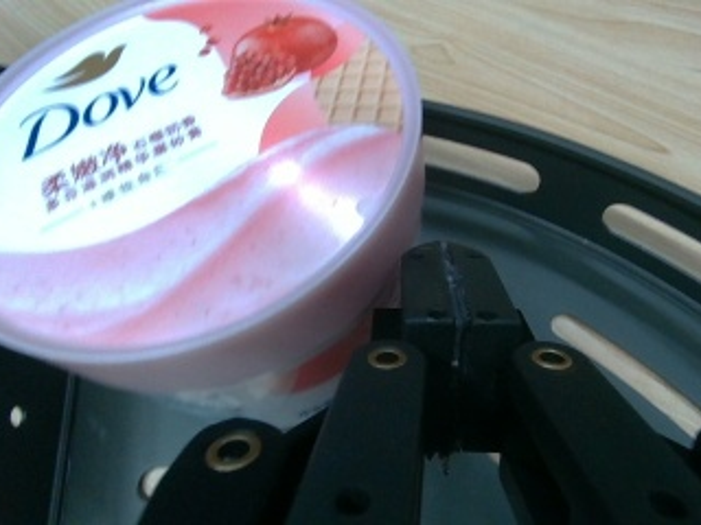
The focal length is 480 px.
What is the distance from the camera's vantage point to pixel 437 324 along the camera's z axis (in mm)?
76

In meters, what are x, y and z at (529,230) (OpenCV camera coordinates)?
(0.059, -0.010, 0.152)

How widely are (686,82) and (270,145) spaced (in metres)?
0.18

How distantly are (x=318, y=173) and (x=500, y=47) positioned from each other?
0.504 ft

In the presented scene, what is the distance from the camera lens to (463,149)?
166 mm

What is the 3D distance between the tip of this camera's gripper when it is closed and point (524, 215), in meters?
0.06

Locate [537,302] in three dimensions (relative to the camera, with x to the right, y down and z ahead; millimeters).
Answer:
(57, 12, 141)

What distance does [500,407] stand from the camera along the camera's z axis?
0.251ft

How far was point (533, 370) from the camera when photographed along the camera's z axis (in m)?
0.07

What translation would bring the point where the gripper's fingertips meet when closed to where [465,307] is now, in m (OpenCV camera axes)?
(0.000, 0.001, -0.032)

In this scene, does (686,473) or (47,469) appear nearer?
(686,473)

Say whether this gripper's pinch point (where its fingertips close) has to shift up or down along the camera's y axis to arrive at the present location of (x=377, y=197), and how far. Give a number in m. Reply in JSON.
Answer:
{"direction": "up", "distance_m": 0.018}

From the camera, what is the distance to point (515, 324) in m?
0.07

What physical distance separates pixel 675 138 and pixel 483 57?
0.08 m

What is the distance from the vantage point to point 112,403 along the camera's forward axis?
14.8cm

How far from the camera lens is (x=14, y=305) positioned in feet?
0.28

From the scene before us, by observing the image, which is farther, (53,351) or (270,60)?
(270,60)

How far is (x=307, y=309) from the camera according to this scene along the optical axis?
3.23 inches

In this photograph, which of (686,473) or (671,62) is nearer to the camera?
(686,473)

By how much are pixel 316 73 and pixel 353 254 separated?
0.04 m

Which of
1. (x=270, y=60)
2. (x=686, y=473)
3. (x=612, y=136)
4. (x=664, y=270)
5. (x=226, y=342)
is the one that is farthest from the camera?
(x=612, y=136)

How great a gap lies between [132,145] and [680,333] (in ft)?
0.49

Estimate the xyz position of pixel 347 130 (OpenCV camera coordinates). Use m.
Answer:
(0.000, -0.026, 0.093)

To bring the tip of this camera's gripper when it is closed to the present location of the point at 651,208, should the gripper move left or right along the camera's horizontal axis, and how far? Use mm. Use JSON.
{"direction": "right", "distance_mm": 61}

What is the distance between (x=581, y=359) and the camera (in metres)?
0.07

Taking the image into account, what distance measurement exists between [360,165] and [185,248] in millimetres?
34

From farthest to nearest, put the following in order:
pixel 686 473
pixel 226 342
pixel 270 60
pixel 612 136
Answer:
pixel 612 136, pixel 270 60, pixel 226 342, pixel 686 473
